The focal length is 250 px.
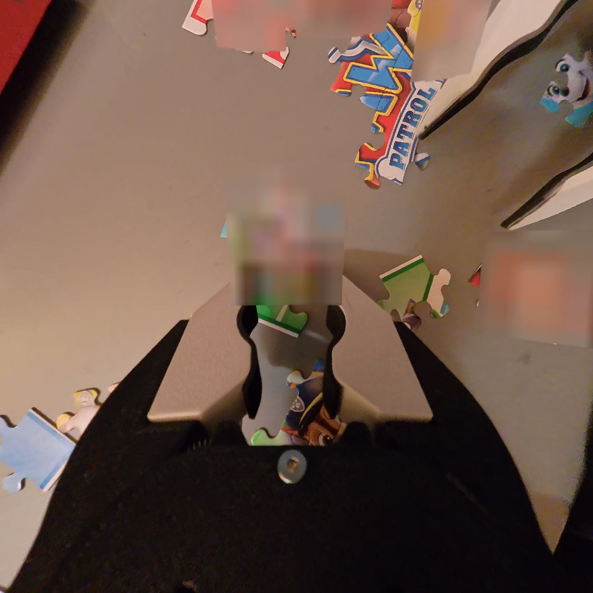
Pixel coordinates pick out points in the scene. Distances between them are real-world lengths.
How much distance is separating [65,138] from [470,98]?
0.225 m

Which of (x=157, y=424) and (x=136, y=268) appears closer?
(x=157, y=424)

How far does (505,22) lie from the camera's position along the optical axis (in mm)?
97

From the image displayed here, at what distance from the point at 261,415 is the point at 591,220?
0.243 metres

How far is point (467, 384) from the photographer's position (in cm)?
15.5

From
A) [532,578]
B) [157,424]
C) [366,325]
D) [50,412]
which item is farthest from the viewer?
[50,412]

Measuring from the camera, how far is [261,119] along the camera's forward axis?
0.156 meters

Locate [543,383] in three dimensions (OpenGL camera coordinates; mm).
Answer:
(154, -54, -156)

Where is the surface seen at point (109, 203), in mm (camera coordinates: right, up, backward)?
(-114, 57, -152)

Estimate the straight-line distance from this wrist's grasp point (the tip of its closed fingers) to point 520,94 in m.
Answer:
0.186

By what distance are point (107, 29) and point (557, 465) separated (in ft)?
1.276

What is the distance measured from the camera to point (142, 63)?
0.155 meters

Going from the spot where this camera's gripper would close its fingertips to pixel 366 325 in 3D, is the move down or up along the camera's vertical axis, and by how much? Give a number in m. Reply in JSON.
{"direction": "down", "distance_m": 0.025}

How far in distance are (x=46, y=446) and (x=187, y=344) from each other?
0.145 meters

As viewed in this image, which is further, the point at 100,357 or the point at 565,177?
the point at 100,357

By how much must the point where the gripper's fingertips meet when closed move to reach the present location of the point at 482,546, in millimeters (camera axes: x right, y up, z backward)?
(30, -55, 112)

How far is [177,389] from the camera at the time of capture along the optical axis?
6.9 centimetres

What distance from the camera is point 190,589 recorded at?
0.123ft

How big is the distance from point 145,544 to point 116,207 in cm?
16.9

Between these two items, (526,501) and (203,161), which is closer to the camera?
(526,501)

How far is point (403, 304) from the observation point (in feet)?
0.510

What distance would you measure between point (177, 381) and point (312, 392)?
0.098m

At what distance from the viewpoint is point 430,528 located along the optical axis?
1.67 inches

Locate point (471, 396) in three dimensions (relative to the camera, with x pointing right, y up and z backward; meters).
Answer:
(0.048, -0.027, -0.068)

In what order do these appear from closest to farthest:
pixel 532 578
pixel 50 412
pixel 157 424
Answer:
pixel 532 578, pixel 157 424, pixel 50 412

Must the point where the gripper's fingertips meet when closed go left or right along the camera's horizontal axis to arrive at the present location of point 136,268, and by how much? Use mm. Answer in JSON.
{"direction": "left", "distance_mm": 97}

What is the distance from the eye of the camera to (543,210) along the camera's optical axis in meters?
0.113
